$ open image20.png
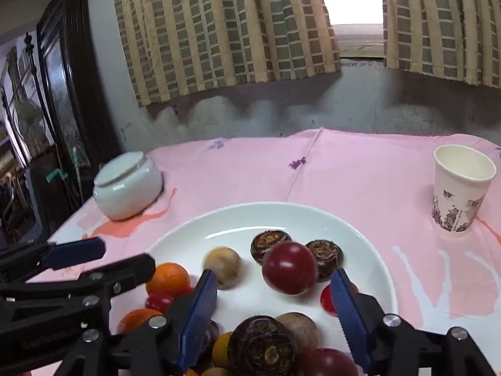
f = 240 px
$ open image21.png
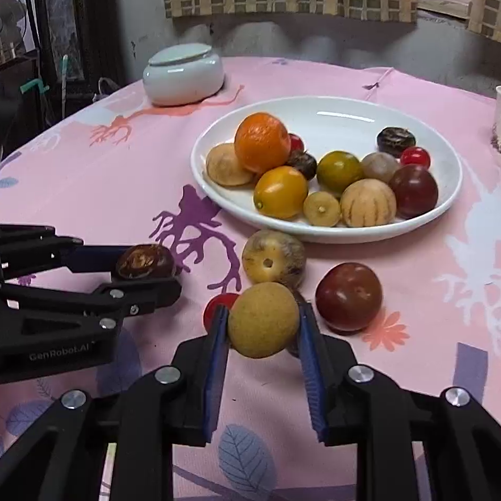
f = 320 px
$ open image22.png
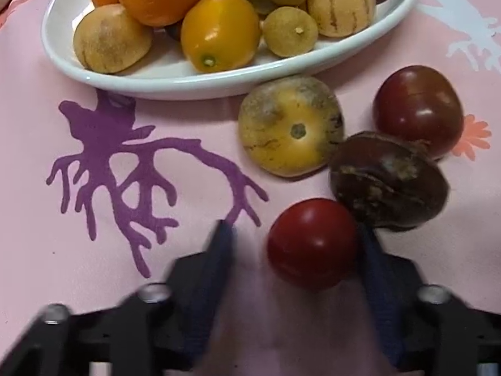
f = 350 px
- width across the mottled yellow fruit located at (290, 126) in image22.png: 0.04 meters
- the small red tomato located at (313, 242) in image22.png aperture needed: 0.03 meters
